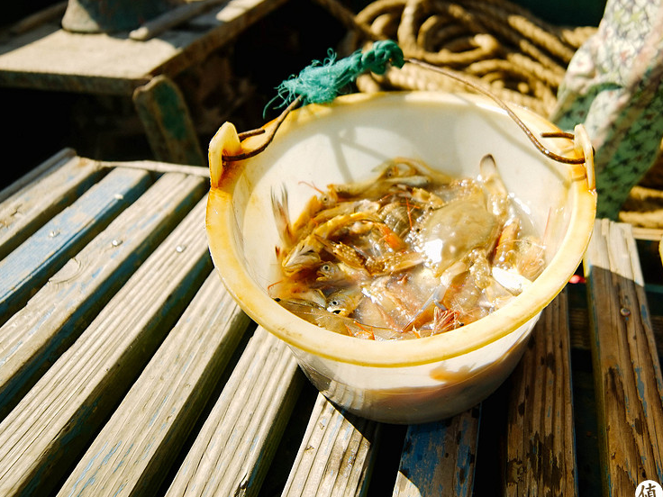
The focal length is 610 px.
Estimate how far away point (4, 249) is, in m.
0.579
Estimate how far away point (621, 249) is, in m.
0.555
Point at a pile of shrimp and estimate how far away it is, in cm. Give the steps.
Pixel: (405, 252)
Edges: (280, 266), (535, 237)
Apparent size = √((535 − 280)² + (266 − 237)²) = 257 px
Actual size ≈ 20.7 cm
Depth = focal length × actual size ÷ apparent size = 610 × 20.7 ÷ 257 = 49.1 cm
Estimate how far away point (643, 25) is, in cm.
60.8
